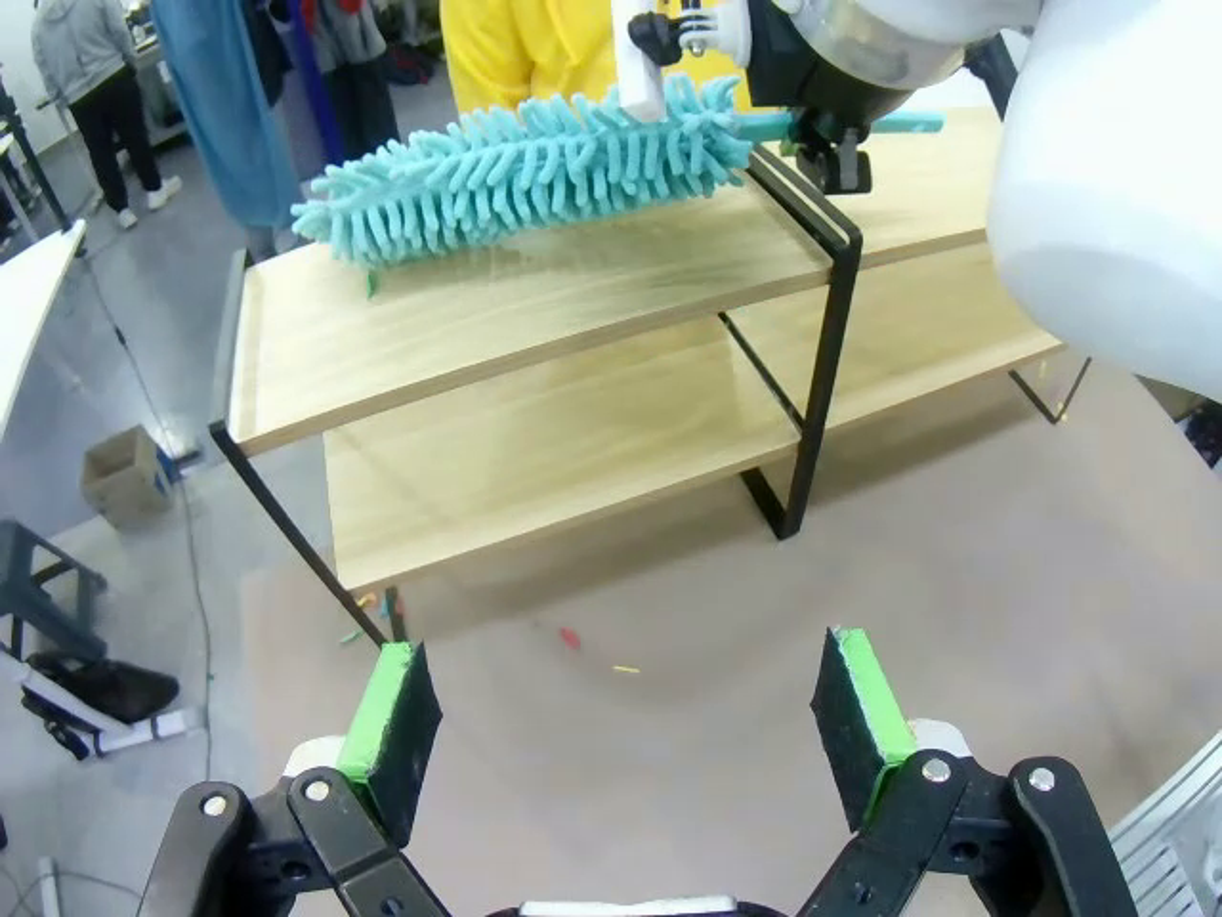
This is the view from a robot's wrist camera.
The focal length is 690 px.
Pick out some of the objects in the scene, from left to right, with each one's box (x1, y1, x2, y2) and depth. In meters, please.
dark gray stool: [0, 520, 107, 661]; 1.318 m
cardboard box: [80, 426, 172, 529]; 1.688 m

